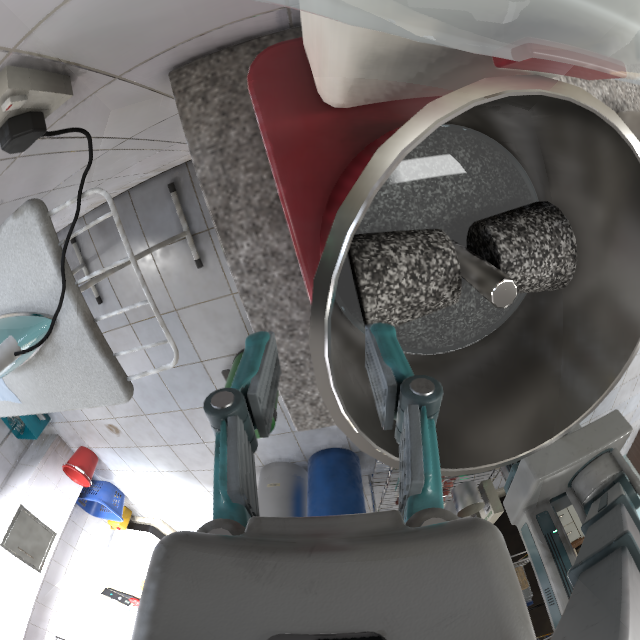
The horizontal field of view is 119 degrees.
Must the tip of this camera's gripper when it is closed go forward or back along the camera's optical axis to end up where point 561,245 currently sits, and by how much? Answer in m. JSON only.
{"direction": "forward", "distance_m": 0.065}

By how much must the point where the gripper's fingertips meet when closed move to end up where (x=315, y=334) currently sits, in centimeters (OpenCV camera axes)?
(-0.3, -1.4, 0.8)

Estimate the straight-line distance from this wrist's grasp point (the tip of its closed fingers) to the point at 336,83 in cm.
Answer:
16.8

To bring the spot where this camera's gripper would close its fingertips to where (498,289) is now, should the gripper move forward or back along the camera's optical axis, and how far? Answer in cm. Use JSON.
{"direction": "forward", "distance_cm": 5.2}

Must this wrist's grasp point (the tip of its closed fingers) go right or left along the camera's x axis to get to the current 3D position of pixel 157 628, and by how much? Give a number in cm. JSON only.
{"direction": "left", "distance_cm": 2.8}

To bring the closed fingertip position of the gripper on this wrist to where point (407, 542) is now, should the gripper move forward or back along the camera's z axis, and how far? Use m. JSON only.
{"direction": "back", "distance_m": 0.092}

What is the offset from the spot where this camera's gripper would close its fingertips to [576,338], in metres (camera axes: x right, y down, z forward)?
(0.243, -0.003, 0.088)

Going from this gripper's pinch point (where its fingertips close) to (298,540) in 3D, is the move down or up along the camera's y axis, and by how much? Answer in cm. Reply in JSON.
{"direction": "down", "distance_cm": 2.1}

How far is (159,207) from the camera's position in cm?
111.3

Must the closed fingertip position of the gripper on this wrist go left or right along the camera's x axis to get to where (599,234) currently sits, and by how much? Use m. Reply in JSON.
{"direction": "right", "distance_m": 0.241}

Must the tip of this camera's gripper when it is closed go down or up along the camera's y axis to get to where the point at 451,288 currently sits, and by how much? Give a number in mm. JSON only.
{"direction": "up", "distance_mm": 45}

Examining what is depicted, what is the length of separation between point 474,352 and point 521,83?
11.54 inches

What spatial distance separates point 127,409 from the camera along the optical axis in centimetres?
166.3

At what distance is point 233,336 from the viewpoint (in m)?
1.410

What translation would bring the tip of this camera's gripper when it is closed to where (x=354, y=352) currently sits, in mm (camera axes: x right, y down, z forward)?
(29, 7, 130)

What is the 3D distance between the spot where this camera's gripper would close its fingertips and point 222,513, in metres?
0.078

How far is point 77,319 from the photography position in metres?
0.371

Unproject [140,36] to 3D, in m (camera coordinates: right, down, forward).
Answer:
(-0.164, -0.259, 0.162)

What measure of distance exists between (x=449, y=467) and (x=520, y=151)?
0.283 metres

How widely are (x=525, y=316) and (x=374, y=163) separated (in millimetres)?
293
